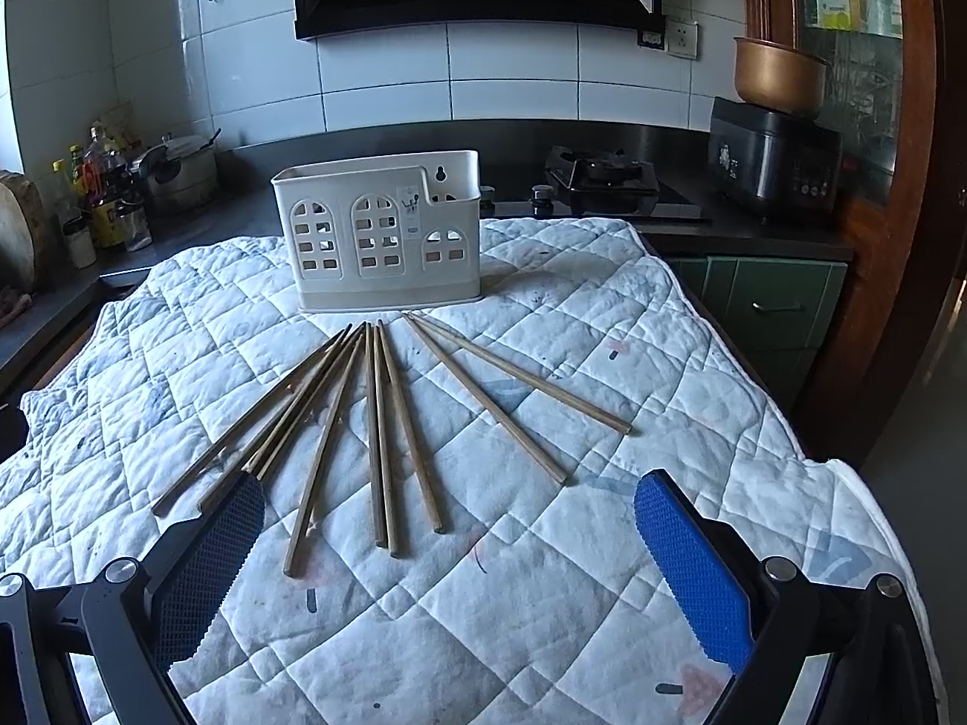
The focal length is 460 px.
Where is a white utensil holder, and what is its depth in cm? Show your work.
Pixel: (378, 231)
Edge pixels: (287, 242), (478, 225)
Apparent size = √((478 - 287)² + (242 - 225)²) = 192 px
Actual size ≈ 18.5 cm
Distance from the camera = focal length × actual size / apparent size = 460 × 18.5 / 192 = 44.3 cm
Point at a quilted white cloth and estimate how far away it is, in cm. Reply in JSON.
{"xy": [519, 660], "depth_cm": 17.6}
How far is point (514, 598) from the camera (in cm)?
20.5
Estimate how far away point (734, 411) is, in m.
0.296
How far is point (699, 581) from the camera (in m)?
0.071
